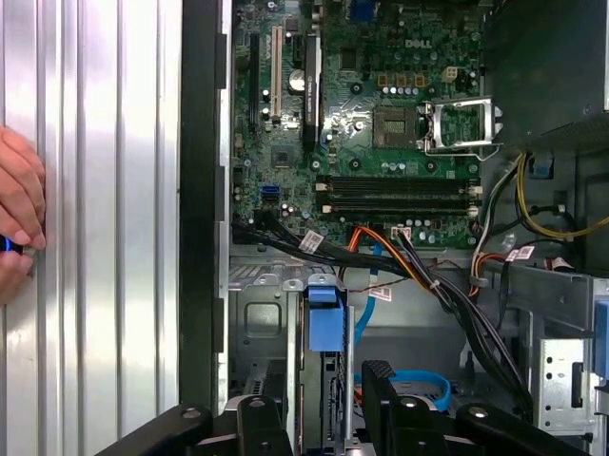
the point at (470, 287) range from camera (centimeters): 37.4
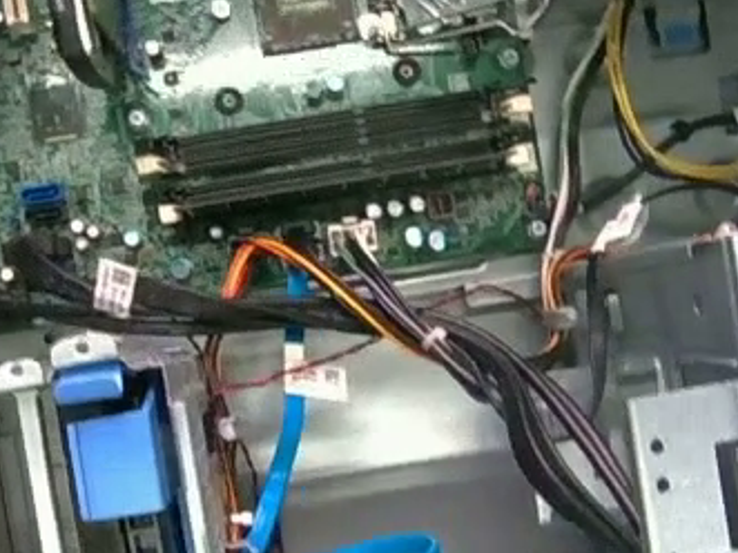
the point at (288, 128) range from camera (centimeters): 36.8
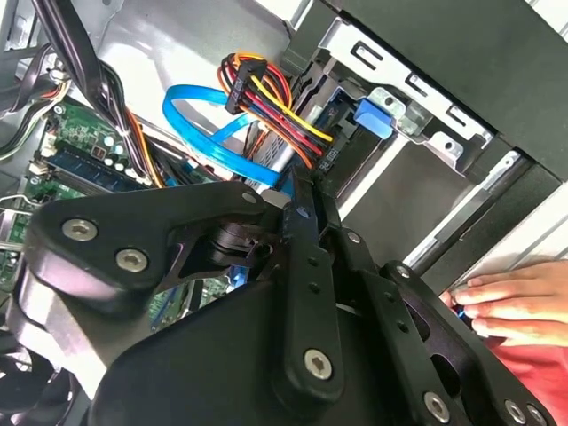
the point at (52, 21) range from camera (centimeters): 15.3
